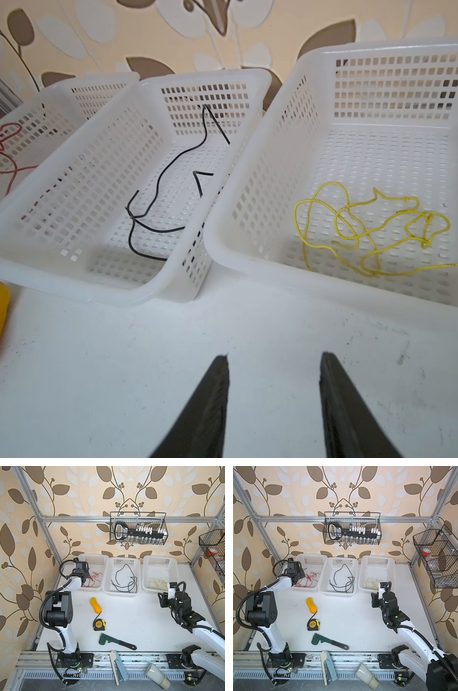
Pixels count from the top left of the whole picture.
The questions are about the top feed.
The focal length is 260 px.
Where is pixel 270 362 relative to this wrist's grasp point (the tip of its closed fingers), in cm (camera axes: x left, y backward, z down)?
(-2.6, -15.5, 7.3)

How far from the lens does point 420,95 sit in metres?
0.317

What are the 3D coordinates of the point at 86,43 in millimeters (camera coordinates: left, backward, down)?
(268, -541, -334)

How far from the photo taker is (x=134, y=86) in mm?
467

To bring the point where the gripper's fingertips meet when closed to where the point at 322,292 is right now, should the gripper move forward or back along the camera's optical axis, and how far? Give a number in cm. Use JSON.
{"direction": "forward", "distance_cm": 7.3}

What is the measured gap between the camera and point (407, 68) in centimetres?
30.8

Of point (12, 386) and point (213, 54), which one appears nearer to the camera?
point (12, 386)

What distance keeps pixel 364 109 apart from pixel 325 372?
40.1 cm

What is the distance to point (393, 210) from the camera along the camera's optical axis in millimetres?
282

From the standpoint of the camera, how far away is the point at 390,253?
0.833 feet

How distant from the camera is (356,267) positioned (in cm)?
26.2

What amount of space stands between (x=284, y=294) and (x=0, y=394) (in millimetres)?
334

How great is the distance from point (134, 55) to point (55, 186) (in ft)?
0.977

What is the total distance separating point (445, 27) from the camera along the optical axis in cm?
31.0

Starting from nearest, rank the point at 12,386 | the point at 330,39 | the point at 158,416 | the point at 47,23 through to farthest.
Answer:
the point at 158,416
the point at 12,386
the point at 330,39
the point at 47,23

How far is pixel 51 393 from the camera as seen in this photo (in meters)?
0.319

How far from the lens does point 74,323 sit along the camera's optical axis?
362 millimetres

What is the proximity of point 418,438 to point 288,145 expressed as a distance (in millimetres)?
297

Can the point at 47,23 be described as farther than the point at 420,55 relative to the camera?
Yes

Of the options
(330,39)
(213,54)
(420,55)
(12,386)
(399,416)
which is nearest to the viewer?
(399,416)

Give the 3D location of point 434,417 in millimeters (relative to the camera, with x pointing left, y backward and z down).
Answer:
(-162, -182, 141)

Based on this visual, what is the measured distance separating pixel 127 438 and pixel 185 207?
10.23 inches

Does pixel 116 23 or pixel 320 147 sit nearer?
pixel 320 147

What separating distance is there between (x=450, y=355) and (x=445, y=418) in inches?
1.80

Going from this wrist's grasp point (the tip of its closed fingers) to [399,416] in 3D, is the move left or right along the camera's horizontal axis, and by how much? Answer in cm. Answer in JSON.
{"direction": "right", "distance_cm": 12.2}

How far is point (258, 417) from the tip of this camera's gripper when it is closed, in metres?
0.174

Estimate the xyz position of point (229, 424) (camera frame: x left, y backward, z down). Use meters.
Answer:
(-0.002, -0.236, 0.163)
